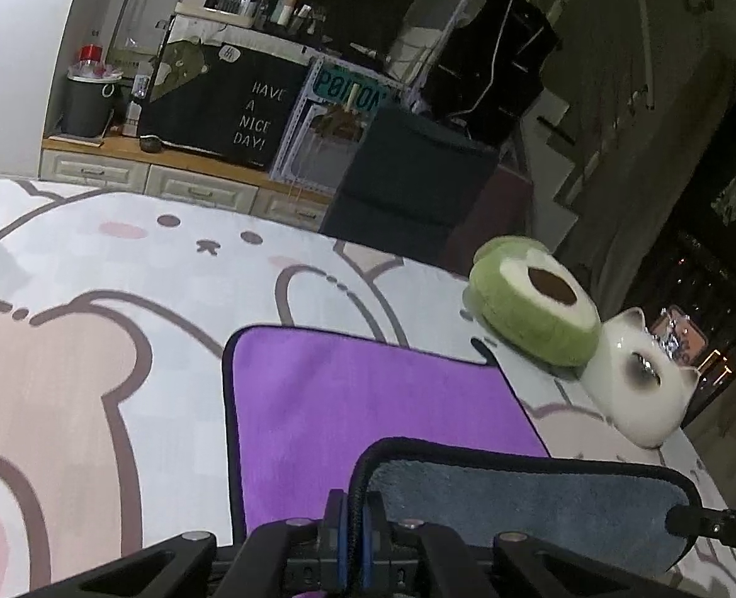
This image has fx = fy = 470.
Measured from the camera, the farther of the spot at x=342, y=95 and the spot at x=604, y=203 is the spot at x=604, y=203.
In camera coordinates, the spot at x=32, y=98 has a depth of 1.42 metres.
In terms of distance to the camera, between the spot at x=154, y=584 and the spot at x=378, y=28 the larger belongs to the spot at x=378, y=28.
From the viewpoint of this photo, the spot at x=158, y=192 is 1.85 metres away.
